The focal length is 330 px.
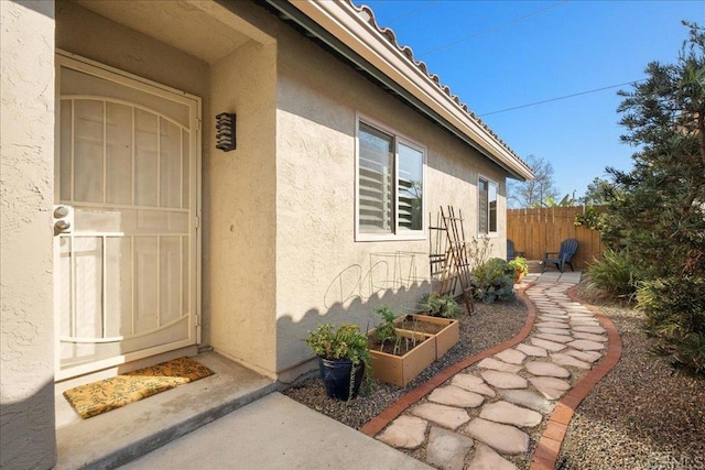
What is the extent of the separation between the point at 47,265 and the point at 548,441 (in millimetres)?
3286

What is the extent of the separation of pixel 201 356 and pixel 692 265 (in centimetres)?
427

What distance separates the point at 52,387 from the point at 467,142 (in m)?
6.46

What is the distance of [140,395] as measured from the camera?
2.61 meters

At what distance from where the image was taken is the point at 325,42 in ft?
10.1

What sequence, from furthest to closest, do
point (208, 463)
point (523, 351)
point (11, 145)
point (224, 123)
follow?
point (523, 351)
point (224, 123)
point (208, 463)
point (11, 145)

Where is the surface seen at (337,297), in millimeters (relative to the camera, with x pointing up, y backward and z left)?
(-688, -3621, 163)

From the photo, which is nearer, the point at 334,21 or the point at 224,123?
the point at 334,21

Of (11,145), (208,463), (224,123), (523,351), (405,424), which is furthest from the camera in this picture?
(523,351)

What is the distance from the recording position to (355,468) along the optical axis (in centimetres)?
203

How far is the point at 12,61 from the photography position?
67.3 inches

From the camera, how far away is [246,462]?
6.77ft

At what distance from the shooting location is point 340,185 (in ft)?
12.1

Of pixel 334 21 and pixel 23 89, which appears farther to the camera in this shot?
pixel 334 21

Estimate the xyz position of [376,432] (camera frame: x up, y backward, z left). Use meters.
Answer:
(-1.44, -2.41, -0.17)

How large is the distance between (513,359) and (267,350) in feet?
9.02

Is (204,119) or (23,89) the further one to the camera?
(204,119)

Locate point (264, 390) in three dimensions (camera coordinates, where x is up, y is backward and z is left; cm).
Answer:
(-135, -287, 76)

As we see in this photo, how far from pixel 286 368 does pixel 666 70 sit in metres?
3.94

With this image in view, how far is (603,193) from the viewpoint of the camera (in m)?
3.40

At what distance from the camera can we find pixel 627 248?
9.75 ft

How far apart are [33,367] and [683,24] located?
4.89m

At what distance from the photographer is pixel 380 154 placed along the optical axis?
4.49 metres
